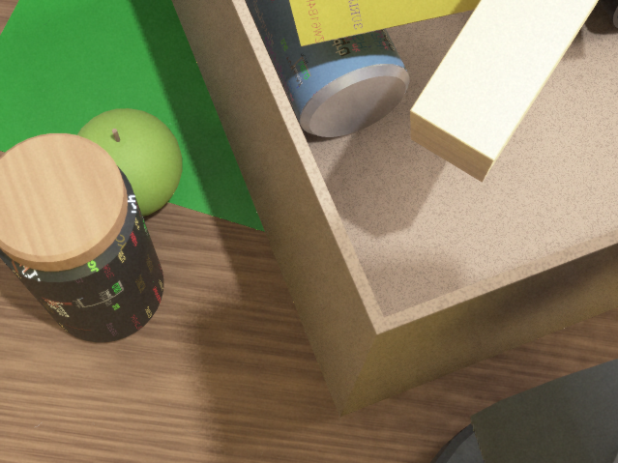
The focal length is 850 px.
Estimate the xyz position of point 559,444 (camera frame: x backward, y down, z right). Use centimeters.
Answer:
(-26.4, 6.6, 7.8)

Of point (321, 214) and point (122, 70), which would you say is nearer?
point (321, 214)

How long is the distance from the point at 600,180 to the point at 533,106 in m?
0.060

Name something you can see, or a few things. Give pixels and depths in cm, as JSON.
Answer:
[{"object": "jar", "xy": [77, 237], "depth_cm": 34.1}]

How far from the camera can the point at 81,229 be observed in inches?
13.47

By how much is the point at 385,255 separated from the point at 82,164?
0.189m

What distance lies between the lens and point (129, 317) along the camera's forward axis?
0.427 m

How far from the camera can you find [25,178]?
34.9cm

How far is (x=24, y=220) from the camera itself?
13.48 inches

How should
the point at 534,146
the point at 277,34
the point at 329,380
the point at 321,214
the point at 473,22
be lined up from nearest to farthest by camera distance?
1. the point at 321,214
2. the point at 473,22
3. the point at 329,380
4. the point at 277,34
5. the point at 534,146

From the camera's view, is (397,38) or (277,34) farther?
(397,38)

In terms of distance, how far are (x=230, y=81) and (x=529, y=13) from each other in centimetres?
15.0

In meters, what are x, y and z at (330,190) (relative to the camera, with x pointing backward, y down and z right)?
(-0.490, -0.023, 0.012)

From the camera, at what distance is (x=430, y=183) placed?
0.494m

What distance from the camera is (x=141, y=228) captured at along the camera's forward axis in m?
0.384

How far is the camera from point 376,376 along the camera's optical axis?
1.211 ft

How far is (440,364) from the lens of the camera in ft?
1.352

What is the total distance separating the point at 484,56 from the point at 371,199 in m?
0.170
